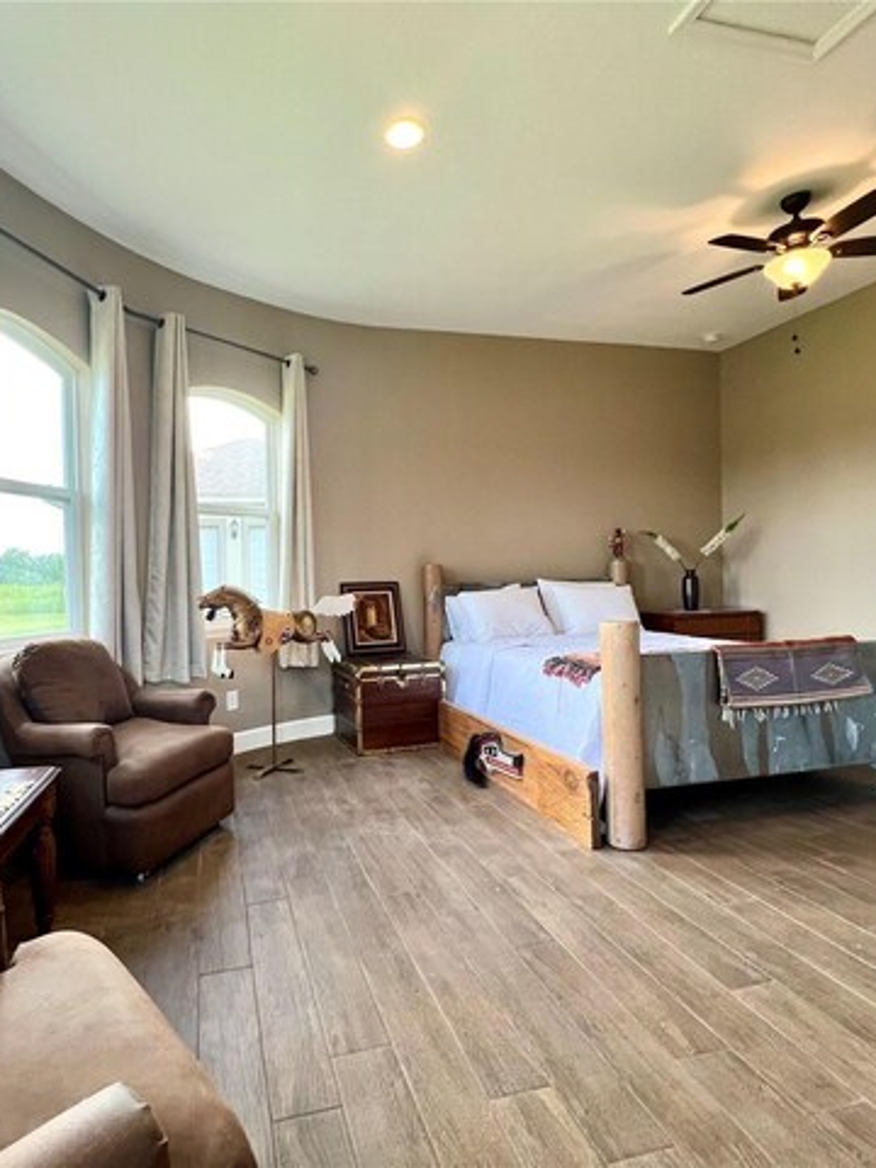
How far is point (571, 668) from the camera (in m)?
3.119
